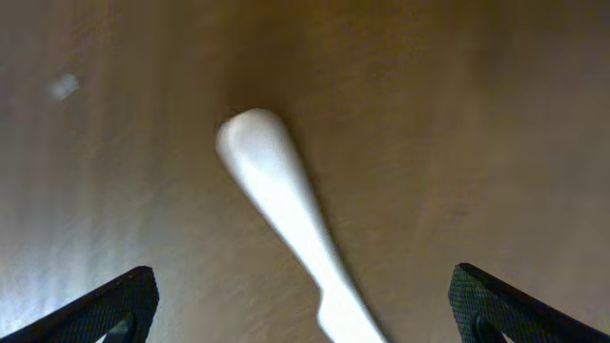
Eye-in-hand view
Q: State whether the small pale fleck seen at (64, 87) appears left or right of the gripper.
A: I'd say left.
Q: Along the gripper's pointing direction, would the small pale fleck seen at (64, 87) lie beyond a 8.9 cm advance? Return a boolean.
A: false
Q: What vertical offset, in the gripper frame, lies between the small pale fleck seen at (64, 87) and the gripper's approach axis?
A: I'd say 5.2 cm up.
